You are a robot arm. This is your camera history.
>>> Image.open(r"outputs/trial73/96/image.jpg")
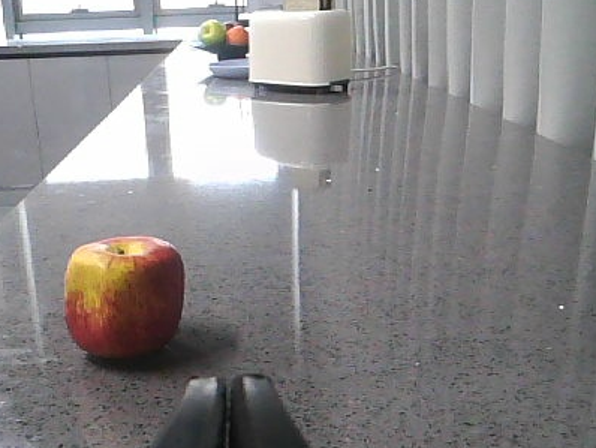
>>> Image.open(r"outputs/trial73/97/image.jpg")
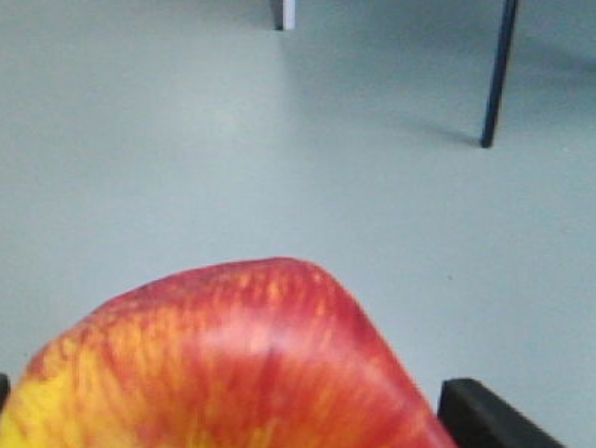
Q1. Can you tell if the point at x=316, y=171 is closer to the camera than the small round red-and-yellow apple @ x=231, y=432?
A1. no

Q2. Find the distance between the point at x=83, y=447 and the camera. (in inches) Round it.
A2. 4

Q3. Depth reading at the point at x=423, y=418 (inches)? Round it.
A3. 4

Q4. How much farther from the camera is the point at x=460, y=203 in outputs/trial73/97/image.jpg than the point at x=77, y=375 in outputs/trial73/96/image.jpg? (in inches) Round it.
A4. 35

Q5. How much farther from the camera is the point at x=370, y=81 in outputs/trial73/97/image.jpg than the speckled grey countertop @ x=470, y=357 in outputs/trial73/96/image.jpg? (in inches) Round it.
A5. 38

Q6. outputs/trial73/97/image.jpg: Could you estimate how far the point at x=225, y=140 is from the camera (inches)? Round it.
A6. 53

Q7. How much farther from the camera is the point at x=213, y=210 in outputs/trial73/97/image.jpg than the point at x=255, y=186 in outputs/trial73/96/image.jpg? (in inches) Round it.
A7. 17

